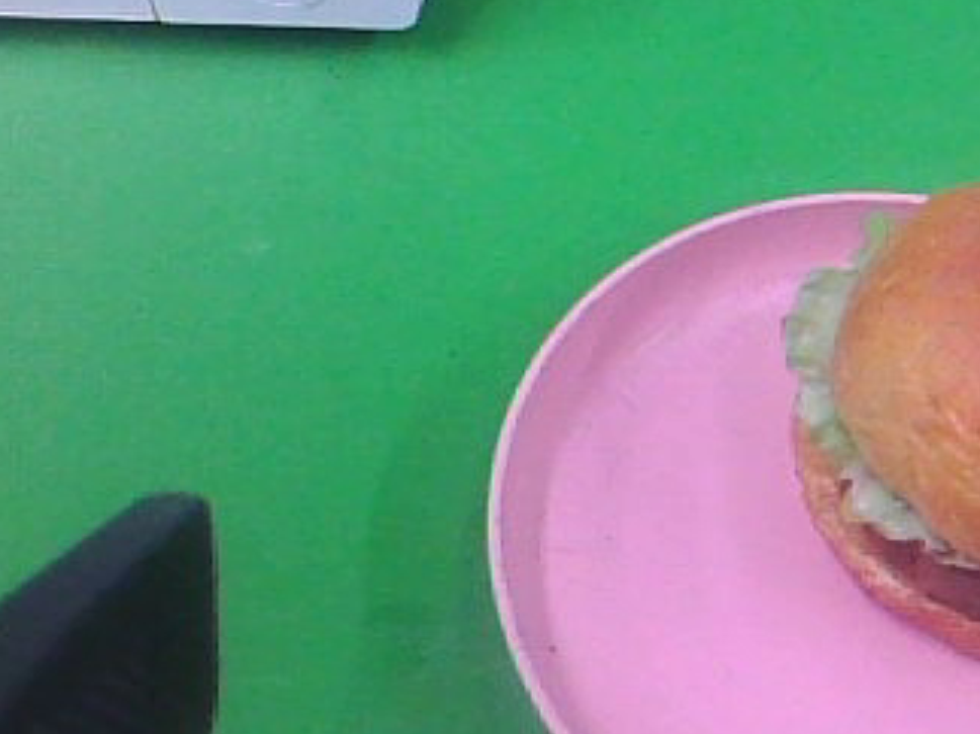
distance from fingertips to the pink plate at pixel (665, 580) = 27 cm.
